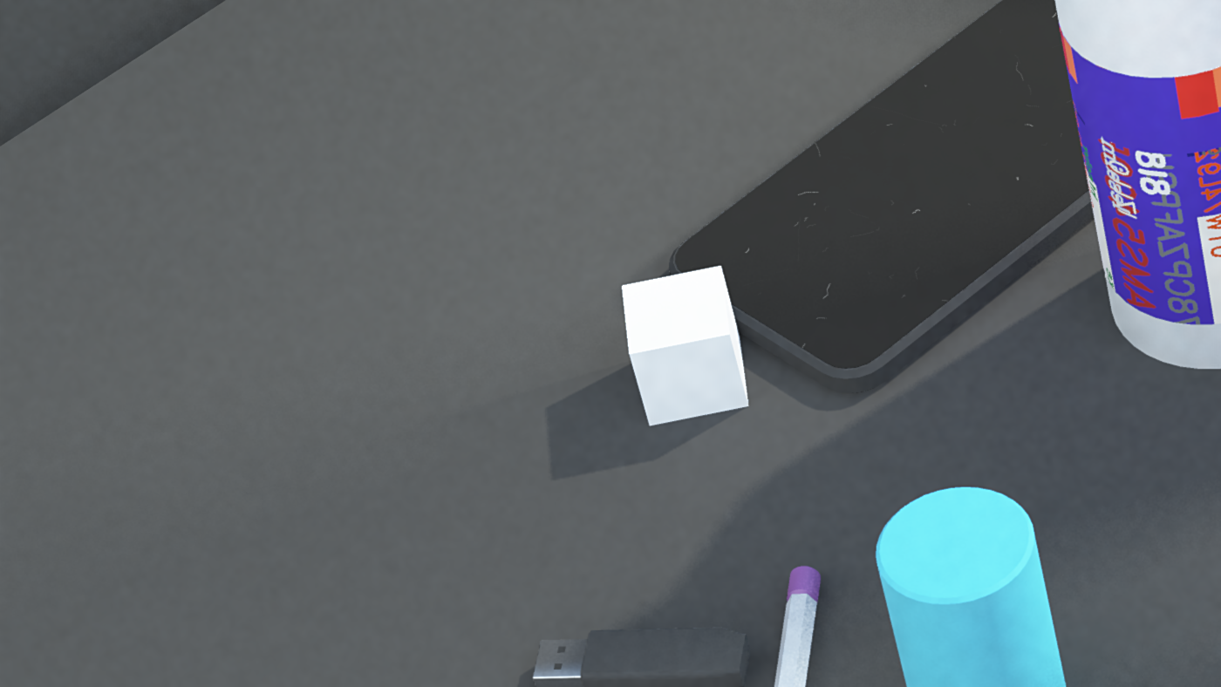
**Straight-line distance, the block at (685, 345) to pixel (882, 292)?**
approx. 5.6 centimetres

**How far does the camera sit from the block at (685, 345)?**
approx. 113.5 centimetres

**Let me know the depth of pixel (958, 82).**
approx. 120.9 centimetres

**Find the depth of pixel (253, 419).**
approx. 118.3 centimetres

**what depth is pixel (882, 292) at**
approx. 115.7 centimetres

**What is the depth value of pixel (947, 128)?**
approx. 119.6 centimetres

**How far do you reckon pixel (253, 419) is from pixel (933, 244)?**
approx. 17.8 centimetres

